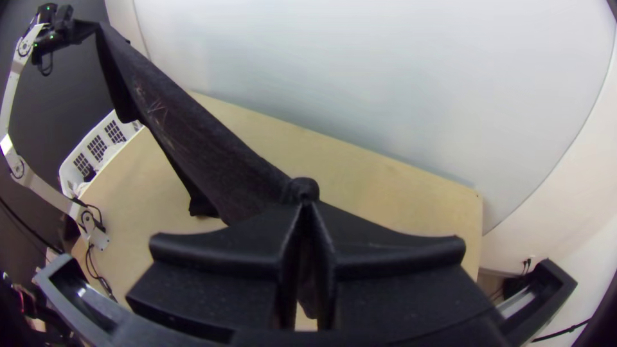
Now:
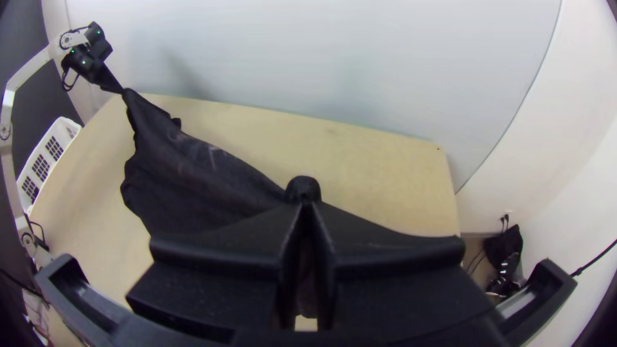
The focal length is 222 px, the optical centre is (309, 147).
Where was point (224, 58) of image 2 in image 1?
[302, 85]
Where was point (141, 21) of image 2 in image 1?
[219, 33]
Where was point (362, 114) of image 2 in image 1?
[418, 154]
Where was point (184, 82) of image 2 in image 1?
[259, 97]
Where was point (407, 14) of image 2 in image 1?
[471, 75]
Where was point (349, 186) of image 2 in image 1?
[397, 220]
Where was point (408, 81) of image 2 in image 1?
[462, 133]
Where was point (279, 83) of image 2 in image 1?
[350, 116]
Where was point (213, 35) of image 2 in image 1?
[293, 63]
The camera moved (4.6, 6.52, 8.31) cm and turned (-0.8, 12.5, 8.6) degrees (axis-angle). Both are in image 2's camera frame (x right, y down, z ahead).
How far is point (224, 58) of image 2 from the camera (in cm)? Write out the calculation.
In image 1: (302, 85)
Lens distortion: too large to triangulate
Depth by eye ≈ 54.7 cm
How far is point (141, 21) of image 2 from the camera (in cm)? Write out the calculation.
In image 1: (219, 33)
Lens distortion: too large to triangulate
Depth by eye ≈ 46.3 cm
